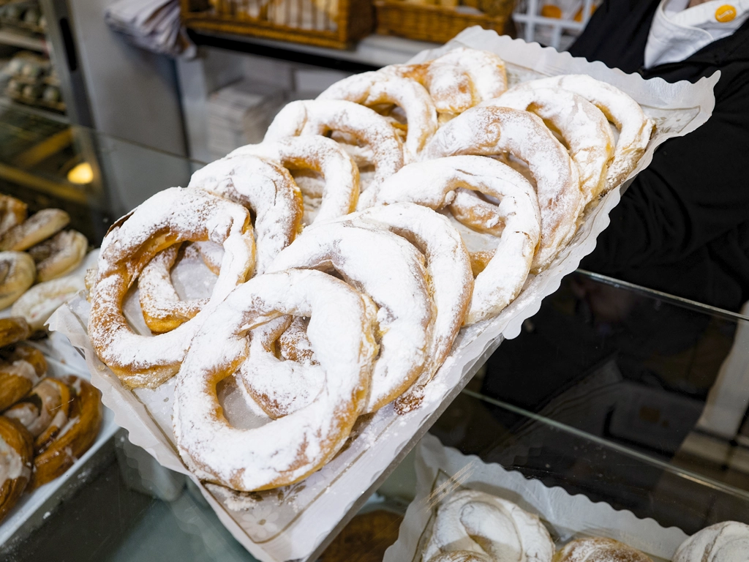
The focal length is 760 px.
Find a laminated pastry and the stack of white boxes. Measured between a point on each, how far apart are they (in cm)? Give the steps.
Laminated pastry: pixel (291, 430), depth: about 45.8 cm
Stack of white boxes: pixel (241, 115), depth: about 144.1 cm
Difference across the image: about 45.3 cm
Depth difference = 144.1 - 45.8 = 98.3 cm
Distance = sqrt(difference across the image^2 + depth difference^2) = sqrt(45.3^2 + 98.3^2) = 108.2 cm
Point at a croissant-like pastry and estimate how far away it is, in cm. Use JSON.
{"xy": [69, 433], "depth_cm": 61.1}
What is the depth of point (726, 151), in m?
0.705
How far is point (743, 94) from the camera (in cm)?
70.3
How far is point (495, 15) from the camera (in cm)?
109.3
